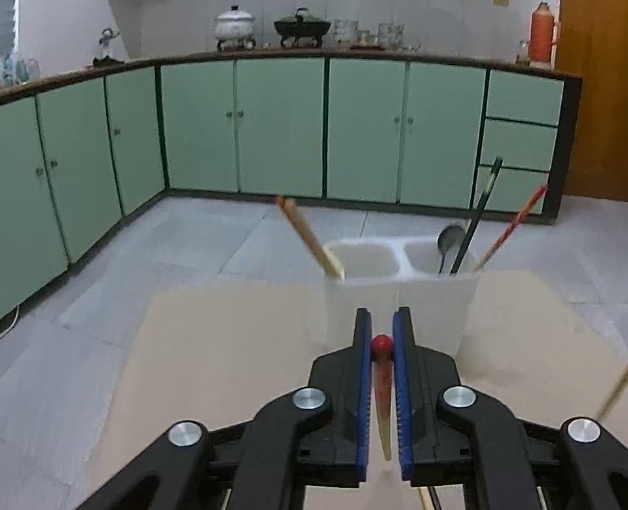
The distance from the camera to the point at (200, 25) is 2.2 m.
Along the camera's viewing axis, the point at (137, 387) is 0.4 m out.
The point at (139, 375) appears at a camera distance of 0.4 m.
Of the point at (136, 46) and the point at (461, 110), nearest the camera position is the point at (461, 110).
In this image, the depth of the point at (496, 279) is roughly 0.5 m.
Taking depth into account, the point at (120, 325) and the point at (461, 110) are 1.6 m apart.
